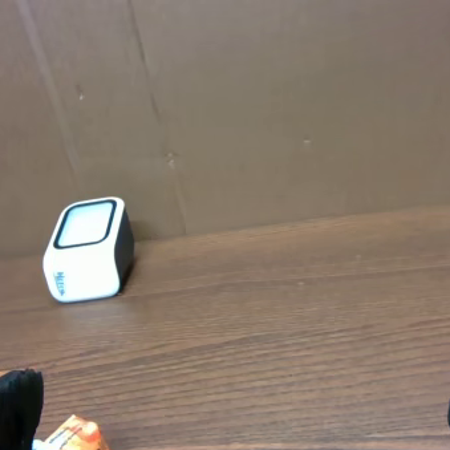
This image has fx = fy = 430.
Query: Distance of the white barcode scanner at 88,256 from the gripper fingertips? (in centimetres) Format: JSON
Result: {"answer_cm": 44.9}
